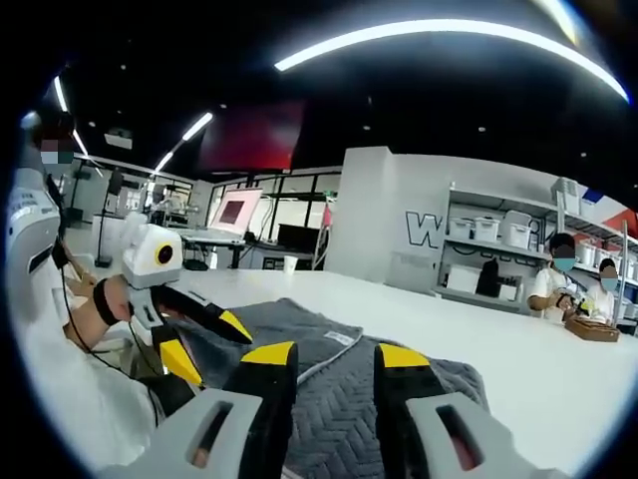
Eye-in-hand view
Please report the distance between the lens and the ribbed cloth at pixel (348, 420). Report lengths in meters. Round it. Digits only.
0.17
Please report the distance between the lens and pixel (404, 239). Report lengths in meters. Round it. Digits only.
2.86
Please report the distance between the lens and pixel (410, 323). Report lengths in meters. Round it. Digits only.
0.55
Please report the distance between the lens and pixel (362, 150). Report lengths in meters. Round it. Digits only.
2.98
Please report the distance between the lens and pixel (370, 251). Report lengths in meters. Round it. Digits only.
2.78
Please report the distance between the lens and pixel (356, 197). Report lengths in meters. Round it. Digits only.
2.94
